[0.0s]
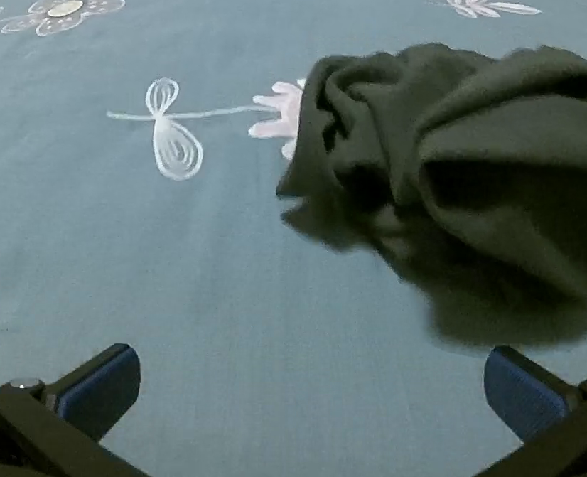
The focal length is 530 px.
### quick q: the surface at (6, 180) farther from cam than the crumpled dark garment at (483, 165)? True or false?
true

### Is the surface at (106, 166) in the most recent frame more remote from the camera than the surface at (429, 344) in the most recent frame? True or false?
true

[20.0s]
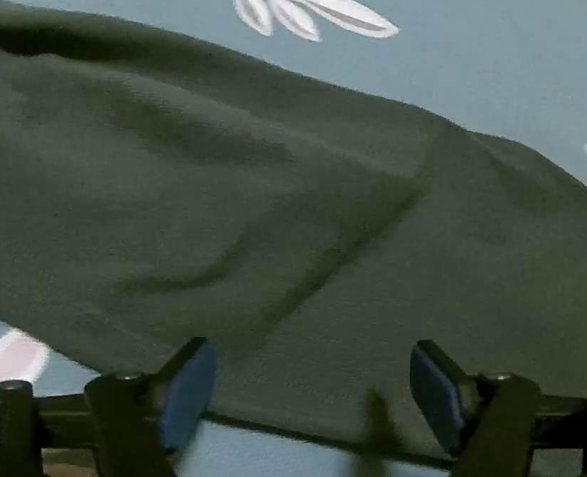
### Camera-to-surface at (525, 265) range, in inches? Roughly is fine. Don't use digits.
ten inches

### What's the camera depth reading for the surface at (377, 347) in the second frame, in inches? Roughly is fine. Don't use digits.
eight inches

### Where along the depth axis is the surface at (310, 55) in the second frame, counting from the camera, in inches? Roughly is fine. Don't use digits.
eleven inches

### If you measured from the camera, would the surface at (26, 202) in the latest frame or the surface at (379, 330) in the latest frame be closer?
the surface at (26, 202) in the latest frame

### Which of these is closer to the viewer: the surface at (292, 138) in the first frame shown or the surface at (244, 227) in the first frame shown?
the surface at (244, 227) in the first frame shown

